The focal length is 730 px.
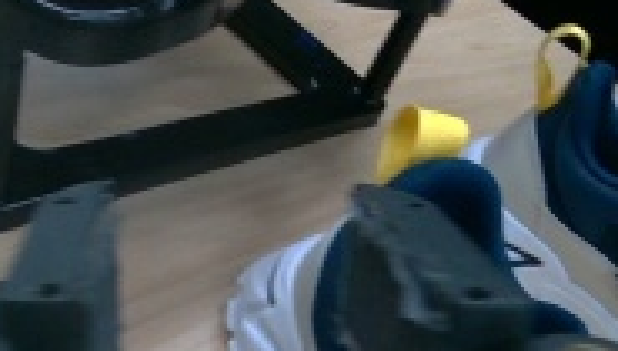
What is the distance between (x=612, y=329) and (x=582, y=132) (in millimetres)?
90

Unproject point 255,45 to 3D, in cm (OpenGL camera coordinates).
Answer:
(-3.6, 8.1, -46.7)

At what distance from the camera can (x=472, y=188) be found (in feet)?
0.80

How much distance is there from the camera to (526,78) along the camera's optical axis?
23.38 inches

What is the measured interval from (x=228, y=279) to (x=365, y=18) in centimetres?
31.3

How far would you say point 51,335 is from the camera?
0.08 m

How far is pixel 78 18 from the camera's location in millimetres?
232

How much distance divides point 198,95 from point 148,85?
2.9 centimetres

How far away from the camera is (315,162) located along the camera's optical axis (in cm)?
40.5

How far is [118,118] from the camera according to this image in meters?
0.37

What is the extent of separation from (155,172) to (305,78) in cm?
14.6

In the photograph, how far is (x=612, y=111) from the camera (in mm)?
358

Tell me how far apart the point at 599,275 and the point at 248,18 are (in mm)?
259

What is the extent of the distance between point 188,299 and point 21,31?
0.13m

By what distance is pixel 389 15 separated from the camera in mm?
589

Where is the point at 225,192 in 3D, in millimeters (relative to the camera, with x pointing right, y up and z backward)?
(-42, -8, -356)

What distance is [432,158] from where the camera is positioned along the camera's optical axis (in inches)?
9.76

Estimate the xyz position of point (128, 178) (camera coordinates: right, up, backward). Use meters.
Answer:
(-0.082, -0.001, -0.323)
